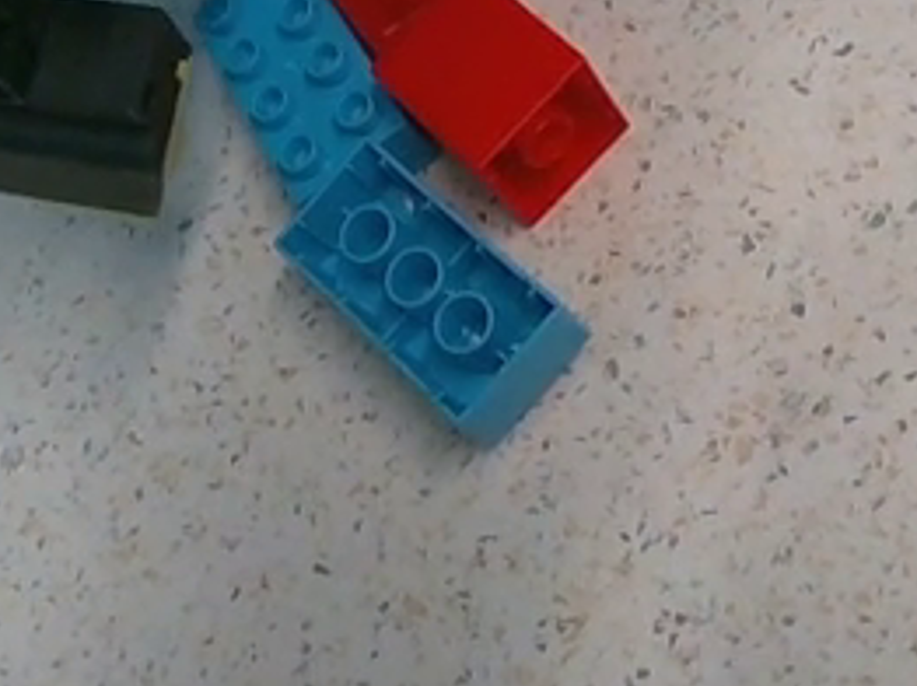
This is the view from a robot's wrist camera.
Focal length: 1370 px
Edge to edge, the blue brick at pixel (467, 327) spans 0.030 m.
In this image, the depth of the red lego at pixel (467, 57) is roughly 0.280 m.
